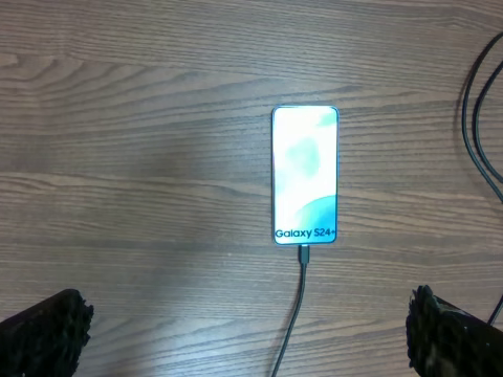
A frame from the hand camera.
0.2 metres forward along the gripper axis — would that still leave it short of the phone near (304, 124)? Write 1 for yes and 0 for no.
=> 1
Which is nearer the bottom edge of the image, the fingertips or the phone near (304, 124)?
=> The fingertips are nearer the bottom of the image than the phone near (304, 124).
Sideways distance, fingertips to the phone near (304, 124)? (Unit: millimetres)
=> To line the gripper up with the phone near (304, 124), it needs to move 58 millimetres to the right.
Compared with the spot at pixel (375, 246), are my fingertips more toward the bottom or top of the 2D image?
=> The fingertips are nearer the bottom of the 2D image than the spot at pixel (375, 246).
